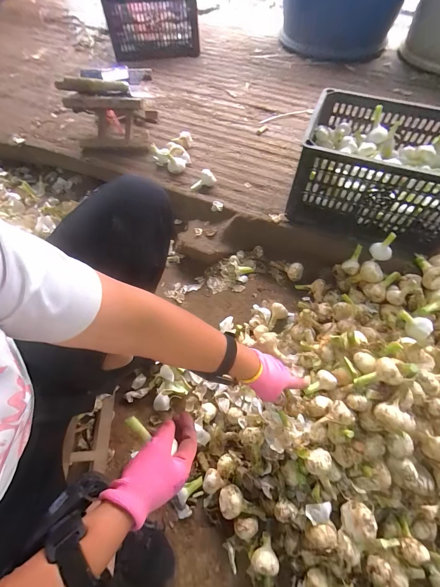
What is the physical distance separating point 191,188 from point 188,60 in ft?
3.00

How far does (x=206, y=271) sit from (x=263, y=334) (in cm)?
29.1

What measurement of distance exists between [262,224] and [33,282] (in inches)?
27.86

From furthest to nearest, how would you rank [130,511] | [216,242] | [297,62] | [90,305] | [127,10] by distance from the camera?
[297,62] > [127,10] > [216,242] > [130,511] > [90,305]

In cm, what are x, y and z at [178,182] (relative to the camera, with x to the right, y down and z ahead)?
(-14.2, -38.1, 92.4)

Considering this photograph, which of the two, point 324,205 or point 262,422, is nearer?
point 262,422

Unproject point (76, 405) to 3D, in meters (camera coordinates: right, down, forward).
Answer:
(-0.225, 0.175, 0.423)

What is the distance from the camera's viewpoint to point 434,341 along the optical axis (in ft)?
2.10

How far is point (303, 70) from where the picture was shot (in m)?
1.28

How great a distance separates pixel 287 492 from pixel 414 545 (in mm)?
227

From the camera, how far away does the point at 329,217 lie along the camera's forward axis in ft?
2.53

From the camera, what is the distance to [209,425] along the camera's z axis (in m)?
0.63

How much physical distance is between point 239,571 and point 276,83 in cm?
169.4

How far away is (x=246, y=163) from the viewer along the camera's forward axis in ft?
3.19

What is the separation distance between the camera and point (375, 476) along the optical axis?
504mm

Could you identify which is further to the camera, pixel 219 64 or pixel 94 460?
pixel 219 64

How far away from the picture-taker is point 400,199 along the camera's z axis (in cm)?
65.8

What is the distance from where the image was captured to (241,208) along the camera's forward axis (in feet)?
2.80

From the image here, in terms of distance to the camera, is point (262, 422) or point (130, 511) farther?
point (262, 422)

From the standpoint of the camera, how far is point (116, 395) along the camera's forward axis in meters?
0.69

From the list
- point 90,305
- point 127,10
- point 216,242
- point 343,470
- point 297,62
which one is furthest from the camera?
point 297,62

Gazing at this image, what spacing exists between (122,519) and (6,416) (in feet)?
0.64

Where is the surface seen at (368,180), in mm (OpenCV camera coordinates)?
(359, -273, 653)
